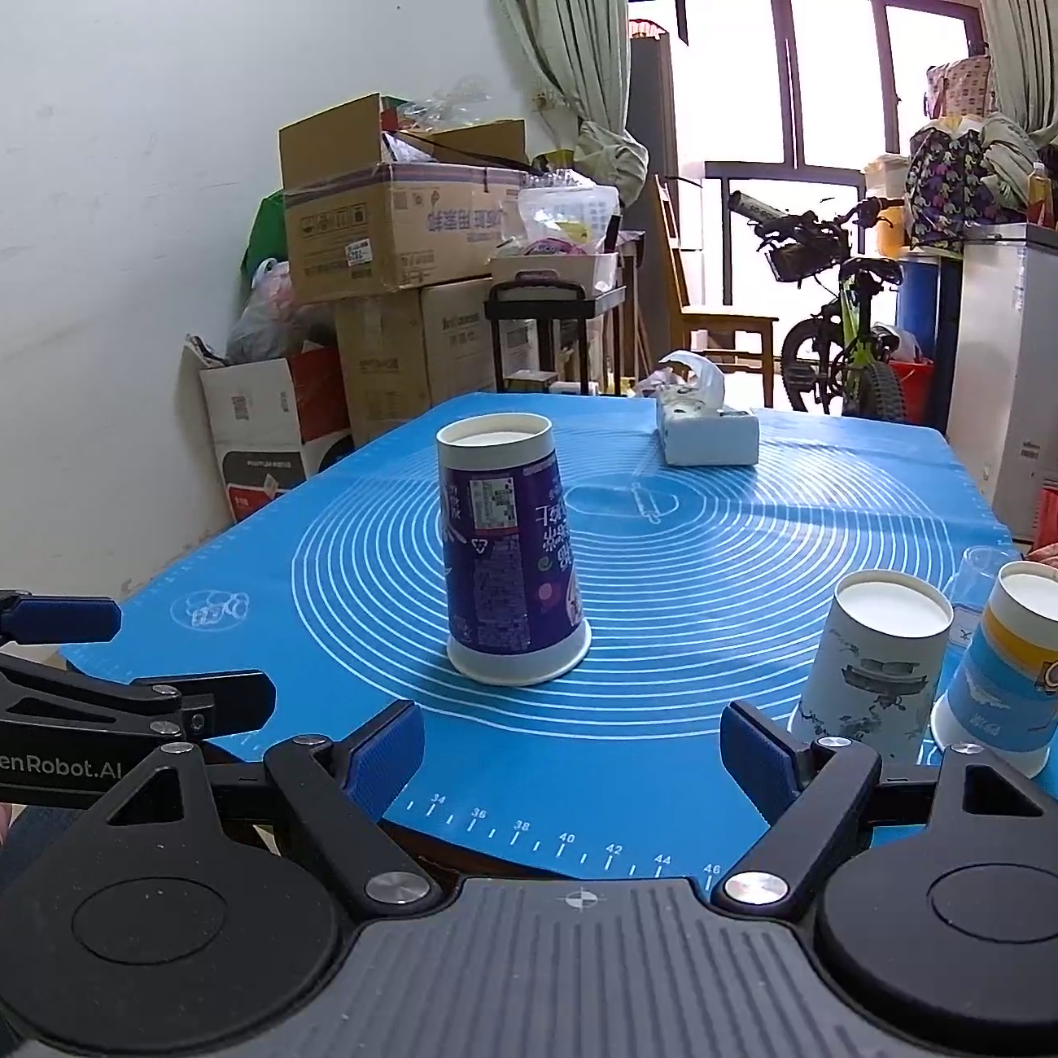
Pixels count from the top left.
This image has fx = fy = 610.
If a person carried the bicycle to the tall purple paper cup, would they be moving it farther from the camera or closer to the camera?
closer

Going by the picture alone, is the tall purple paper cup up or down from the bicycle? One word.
down

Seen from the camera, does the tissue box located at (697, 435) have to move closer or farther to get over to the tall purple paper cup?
closer

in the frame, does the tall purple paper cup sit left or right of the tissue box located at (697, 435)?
left

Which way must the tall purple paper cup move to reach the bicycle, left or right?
right

